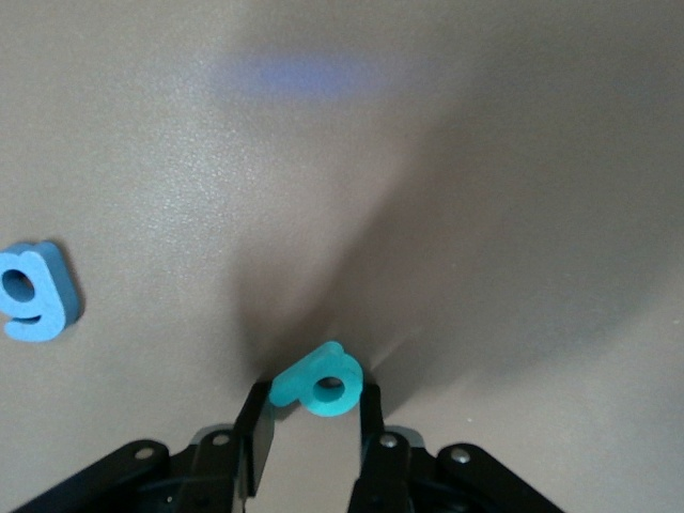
Estimate the camera's range to the spot at 418,473. Answer: 109 mm
Estimate the camera's range to the spot at 325,26. Answer: 113 mm
Estimate the camera's range to the spot at 478,71. Answer: 116 mm
Estimate the camera's range to the spot at 487,171. Answer: 125 mm
Estimate the camera's range to the spot at 403,63. Answer: 116 mm
